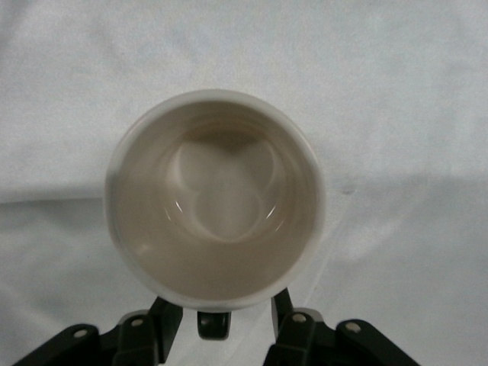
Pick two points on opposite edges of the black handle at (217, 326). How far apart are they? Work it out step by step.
Physical size ~ 1.6 cm
Edge pixels: (197, 326), (229, 326)
Size in the image = 229 - 197 = 32 px
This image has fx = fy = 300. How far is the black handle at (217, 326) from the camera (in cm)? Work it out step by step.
Depth = focal length * physical size / size in the image = 300 * 1.6 / 32 = 15.0 cm
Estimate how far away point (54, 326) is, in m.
0.221
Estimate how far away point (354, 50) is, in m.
0.205
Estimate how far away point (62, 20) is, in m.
0.202
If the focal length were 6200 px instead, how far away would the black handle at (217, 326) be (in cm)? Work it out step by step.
Depth = focal length * physical size / size in the image = 6200 * 1.6 / 32 = 310.0 cm
